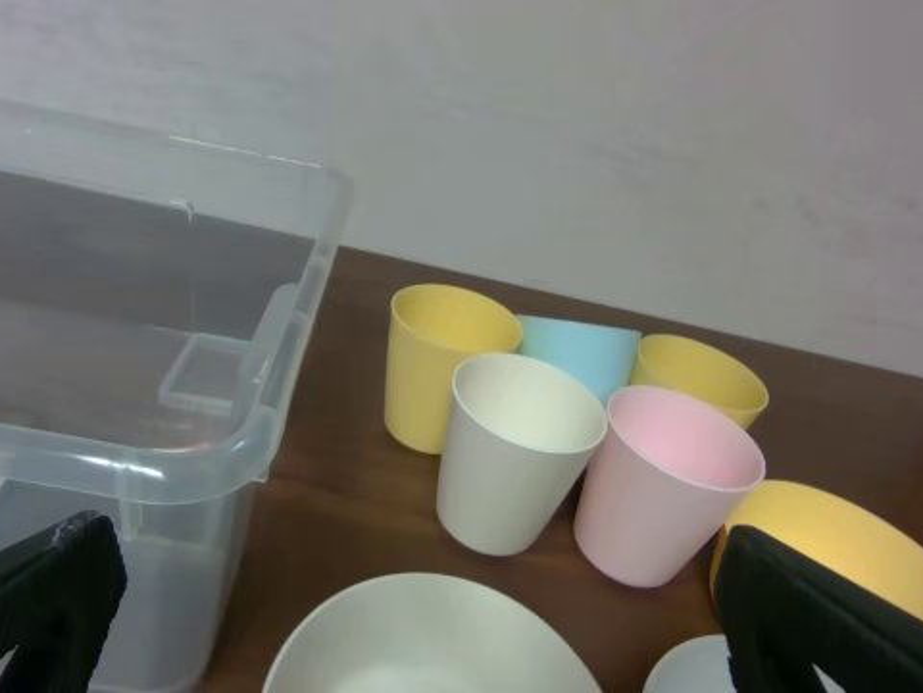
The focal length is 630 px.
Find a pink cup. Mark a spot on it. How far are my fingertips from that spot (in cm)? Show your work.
Where the fingertips would meet: pixel (408, 573), depth ≈ 9.5 cm
Pink cup: pixel (677, 480), depth ≈ 27.0 cm
Forward = object depth - fingertip depth = 27.0 - 9.5 = 17.5 cm
Right of the fingertips ≈ 11.7 cm
Down from the fingertips ≈ 2.4 cm
Straight-line distance = sqrt(forward^2 + right^2 + down^2) = sqrt(17.5^2 + 11.7^2 + 2.4^2) = 21.2 cm
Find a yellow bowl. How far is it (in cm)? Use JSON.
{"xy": [823, 526], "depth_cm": 34.1}
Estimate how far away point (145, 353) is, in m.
0.379
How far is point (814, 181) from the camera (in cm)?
52.6
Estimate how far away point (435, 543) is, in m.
0.318
